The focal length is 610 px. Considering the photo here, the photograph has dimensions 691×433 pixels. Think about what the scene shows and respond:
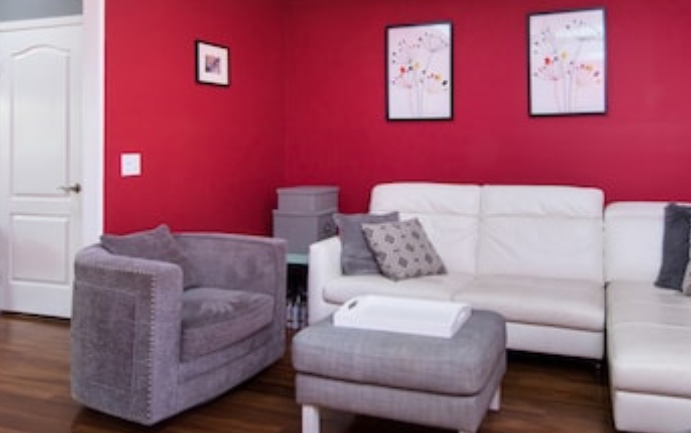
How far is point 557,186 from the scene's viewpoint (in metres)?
4.09

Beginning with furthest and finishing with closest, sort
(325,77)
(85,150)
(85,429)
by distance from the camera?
(325,77), (85,150), (85,429)

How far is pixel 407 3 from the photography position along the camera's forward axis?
4.58 meters

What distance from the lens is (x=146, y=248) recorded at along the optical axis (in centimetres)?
314

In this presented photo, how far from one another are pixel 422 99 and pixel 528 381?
7.50 feet

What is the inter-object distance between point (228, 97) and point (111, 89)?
108 cm

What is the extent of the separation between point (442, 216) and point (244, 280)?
4.74 feet

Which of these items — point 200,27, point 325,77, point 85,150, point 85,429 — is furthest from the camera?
point 325,77

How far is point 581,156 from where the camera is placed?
164 inches

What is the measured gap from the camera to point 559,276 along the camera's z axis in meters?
3.69

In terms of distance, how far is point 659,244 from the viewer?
11.4 feet

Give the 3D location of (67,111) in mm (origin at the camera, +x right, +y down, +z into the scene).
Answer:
(-1896, -730, 4244)

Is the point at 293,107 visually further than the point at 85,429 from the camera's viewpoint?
Yes

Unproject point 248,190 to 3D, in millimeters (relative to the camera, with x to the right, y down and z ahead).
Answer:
(-725, -211, 4675)

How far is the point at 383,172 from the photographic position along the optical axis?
479 centimetres

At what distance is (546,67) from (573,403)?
236 centimetres

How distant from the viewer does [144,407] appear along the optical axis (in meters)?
2.59

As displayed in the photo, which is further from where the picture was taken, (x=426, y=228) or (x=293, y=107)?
(x=293, y=107)

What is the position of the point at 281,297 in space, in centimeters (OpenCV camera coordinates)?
(-34, 43, 335)

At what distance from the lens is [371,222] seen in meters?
3.84

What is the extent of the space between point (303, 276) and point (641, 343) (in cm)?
240

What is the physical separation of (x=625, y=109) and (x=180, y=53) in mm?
2978
